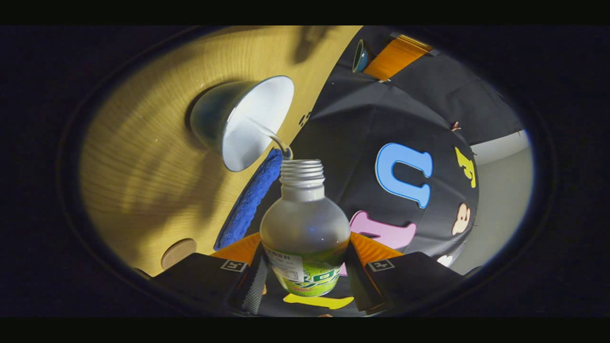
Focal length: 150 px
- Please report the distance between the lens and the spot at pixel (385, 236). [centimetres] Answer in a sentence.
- The depth of the spot at pixel (385, 236) is 42.3 centimetres.
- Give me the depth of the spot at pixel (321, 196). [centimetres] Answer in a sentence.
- Measured from the camera, the spot at pixel (321, 196) is 10.1 centimetres away.
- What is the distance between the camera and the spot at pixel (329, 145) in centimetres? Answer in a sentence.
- The z-distance from the camera to the spot at pixel (329, 145) is 54.8 centimetres.
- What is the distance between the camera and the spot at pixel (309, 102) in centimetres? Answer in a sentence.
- The camera sees the spot at pixel (309, 102) at a depth of 42.7 centimetres.
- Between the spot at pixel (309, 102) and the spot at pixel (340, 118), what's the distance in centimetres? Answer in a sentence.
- Taking depth into account, the spot at pixel (309, 102) and the spot at pixel (340, 118) are 21.3 centimetres apart.
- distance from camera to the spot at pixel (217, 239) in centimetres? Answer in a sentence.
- Along the camera's viewing axis, the spot at pixel (217, 239) is 21.9 centimetres out.
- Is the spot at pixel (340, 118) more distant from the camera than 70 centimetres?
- No.
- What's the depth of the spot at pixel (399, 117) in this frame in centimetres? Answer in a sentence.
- The camera is separated from the spot at pixel (399, 117) by 46.1 centimetres.
